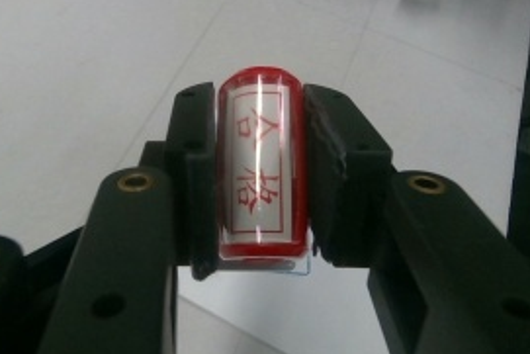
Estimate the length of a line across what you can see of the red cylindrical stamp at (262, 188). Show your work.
True size ~ 4.8 cm
Edge pixels: (262, 67), (262, 261)
Size in pixels = 261 - 67 = 194 px
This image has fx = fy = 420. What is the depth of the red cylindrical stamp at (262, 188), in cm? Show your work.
Distance from the camera = focal length * true size / size in pixels = 420 * 4.8 / 194 = 10.4 cm
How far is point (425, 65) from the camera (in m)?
0.268
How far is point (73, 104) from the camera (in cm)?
23.6
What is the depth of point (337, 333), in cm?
19.0
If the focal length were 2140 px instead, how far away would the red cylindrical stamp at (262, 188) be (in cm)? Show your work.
Distance from the camera = focal length * true size / size in pixels = 2140 * 4.8 / 194 = 52.9 cm
